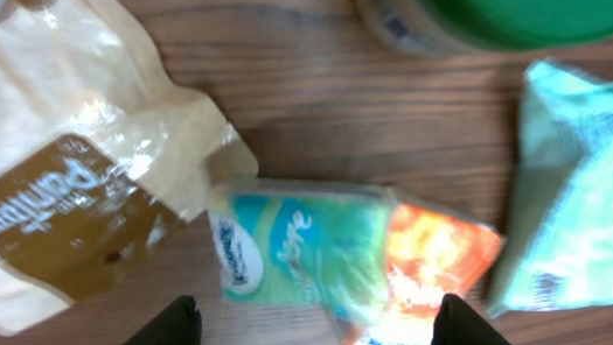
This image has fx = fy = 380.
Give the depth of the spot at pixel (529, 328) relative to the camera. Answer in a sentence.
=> The depth is 209mm.
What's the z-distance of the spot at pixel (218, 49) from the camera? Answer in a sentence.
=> It's roughly 158mm from the lens.
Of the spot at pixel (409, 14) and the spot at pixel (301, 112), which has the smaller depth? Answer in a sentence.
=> It looks like the spot at pixel (409, 14) is nearer.
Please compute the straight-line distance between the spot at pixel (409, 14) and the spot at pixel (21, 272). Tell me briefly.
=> 182mm
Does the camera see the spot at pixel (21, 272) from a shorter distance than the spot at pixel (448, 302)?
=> no
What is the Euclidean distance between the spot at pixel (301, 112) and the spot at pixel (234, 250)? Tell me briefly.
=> About 66mm.
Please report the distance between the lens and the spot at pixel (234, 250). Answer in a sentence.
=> The spot at pixel (234, 250) sits about 152mm away.
